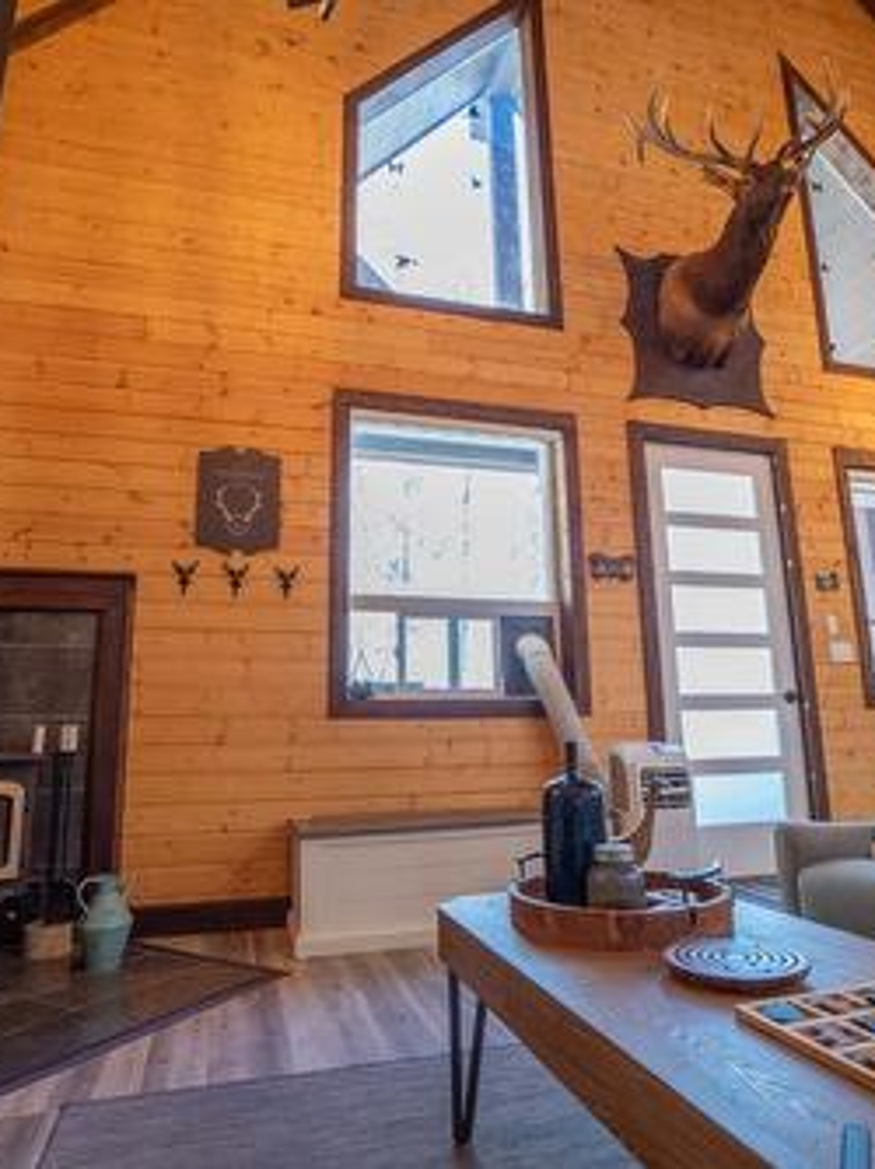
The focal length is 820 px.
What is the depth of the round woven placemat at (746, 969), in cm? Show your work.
Opposite edges: (663, 958), (810, 971)
Physical size ≈ 22.1 cm
Apparent size = sqrt((810 - 663)^2 + (971 - 958)^2) = 148 px
Depth = focal length * physical size / apparent size = 820 * 22.1 / 148 = 122.4 cm
